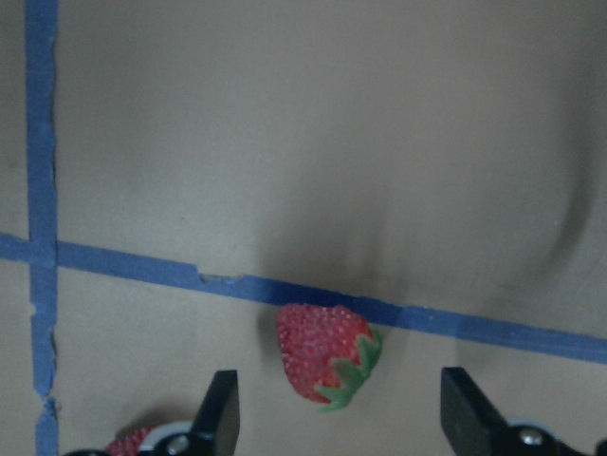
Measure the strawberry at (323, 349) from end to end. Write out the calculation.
Real span ~ 3.6 cm
Edge pixels: (276, 315), (365, 380)
Span in the image = sqrt((365 - 276)**2 + (380 - 315)**2) = 110 px
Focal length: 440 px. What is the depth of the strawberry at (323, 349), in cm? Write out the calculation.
Distance = focal length * real span / span in the image = 440 * 3.6 / 110 = 14.4 cm
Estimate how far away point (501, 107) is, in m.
0.131
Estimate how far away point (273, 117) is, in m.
0.135
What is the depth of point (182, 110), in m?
0.135
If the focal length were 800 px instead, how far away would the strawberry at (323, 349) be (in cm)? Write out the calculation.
Distance = focal length * real span / span in the image = 800 * 3.6 / 110 = 26.2 cm
